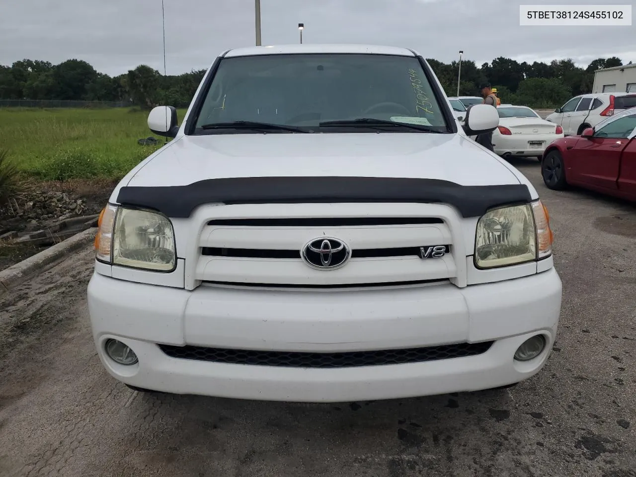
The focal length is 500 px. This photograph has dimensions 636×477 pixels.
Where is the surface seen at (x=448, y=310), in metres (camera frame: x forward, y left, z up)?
(1.82, -0.47, -0.26)

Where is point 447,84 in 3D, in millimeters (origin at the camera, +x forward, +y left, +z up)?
(60062, -15519, 18427)

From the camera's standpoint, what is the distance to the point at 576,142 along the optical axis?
758 centimetres

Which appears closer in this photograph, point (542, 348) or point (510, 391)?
point (542, 348)

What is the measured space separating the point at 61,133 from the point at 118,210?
47.2 feet

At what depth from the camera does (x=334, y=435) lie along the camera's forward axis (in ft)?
7.47

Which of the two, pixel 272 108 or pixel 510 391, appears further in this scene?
pixel 272 108

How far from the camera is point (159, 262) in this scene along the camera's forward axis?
1.94m

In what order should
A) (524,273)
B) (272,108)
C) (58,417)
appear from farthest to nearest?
1. (272,108)
2. (58,417)
3. (524,273)

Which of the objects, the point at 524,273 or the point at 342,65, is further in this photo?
the point at 342,65

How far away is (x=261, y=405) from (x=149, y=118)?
1.98m

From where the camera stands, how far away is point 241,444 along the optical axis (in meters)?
2.22

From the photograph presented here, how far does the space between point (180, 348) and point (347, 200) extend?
2.79 feet

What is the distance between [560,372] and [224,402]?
1811mm

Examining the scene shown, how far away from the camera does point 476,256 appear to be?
1923 millimetres

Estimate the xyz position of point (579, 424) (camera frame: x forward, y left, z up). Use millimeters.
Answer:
(2305, -1199, -853)

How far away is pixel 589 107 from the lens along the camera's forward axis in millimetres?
13633

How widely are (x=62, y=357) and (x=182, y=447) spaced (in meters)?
1.27

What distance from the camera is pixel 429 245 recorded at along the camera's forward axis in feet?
6.17

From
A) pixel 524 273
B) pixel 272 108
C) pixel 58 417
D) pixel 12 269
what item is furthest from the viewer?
pixel 12 269

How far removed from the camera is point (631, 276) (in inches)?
166

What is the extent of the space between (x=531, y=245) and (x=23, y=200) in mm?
6926

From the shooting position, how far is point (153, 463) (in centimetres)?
211
